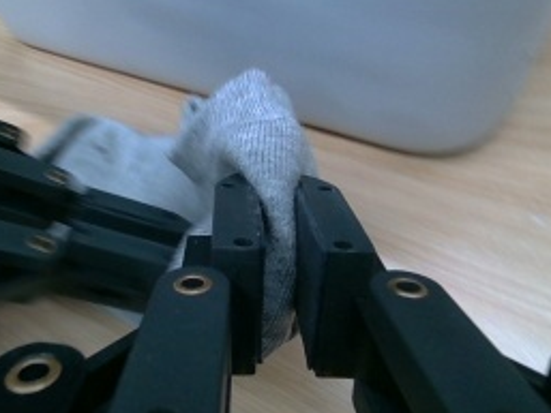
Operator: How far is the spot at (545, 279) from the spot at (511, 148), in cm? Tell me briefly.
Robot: Somewhere around 5.5 centimeters.
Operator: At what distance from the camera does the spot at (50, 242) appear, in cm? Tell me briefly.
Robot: I'd estimate 11.9 centimeters.
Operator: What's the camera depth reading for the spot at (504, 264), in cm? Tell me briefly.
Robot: Approximately 15.3 centimeters.
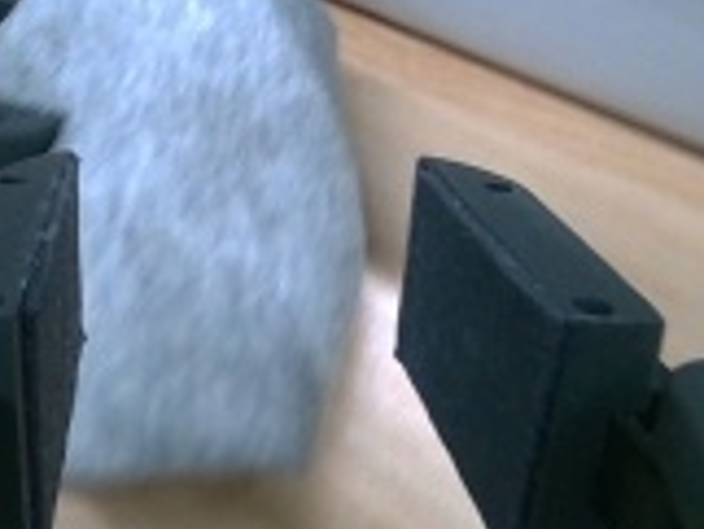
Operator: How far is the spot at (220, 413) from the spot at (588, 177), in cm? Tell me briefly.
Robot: Somewhere around 7.6 centimeters.
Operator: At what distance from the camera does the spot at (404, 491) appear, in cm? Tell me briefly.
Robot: I'd estimate 14.1 centimeters.
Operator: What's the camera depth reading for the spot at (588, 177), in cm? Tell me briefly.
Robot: Approximately 16.4 centimeters.
